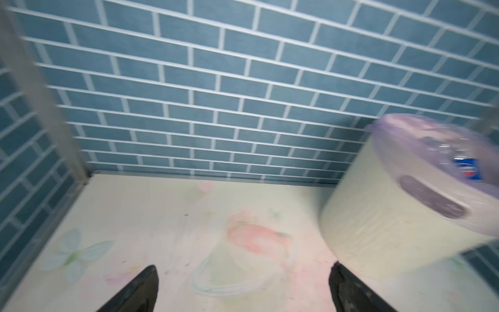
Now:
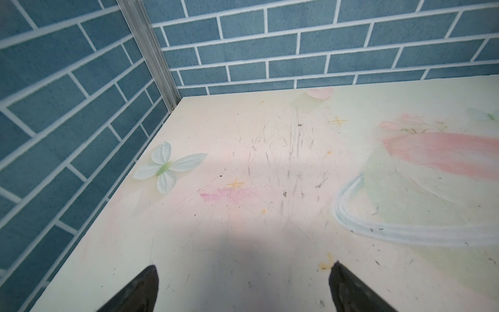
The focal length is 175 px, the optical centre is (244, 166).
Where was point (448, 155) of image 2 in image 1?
[252, 239]
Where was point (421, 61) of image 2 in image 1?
[260, 171]
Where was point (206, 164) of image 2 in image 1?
[112, 251]
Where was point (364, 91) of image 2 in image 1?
[229, 188]
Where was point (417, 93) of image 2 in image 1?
[255, 192]
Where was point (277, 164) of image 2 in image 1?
[165, 250]
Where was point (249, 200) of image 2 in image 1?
hidden
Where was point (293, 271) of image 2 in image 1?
out of view
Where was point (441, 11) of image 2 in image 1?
[262, 155]
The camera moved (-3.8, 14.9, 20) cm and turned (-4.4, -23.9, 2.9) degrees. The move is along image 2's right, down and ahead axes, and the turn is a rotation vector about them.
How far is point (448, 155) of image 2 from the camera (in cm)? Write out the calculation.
Match in image 1: (252, 239)
Lens distortion: small, but non-square pixels can throw off triangulation
Depth ~ 21.5 cm
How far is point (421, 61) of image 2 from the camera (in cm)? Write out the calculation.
Match in image 1: (260, 171)
Lens distortion: small, but non-square pixels can throw off triangulation
Depth ~ 33.0 cm
